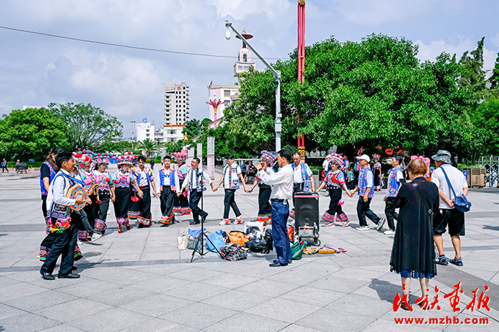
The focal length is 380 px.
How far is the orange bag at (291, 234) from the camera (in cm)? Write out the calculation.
Opposite edges: (290, 225), (291, 242)
Physical span ≈ 33.7 cm
Span in pixels = √((291 − 290)² + (242 − 225)²) = 17 px
Depth = focal length × physical span / span in pixels = 380 × 33.7 / 17 = 753.3 cm
